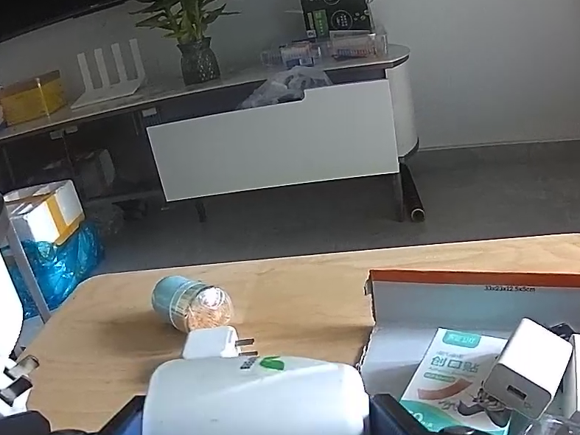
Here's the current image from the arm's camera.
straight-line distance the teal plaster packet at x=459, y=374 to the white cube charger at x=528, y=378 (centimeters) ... 4.7
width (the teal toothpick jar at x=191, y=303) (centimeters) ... 4.6
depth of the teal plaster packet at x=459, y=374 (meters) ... 0.314
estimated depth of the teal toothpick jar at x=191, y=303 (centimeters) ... 44.4
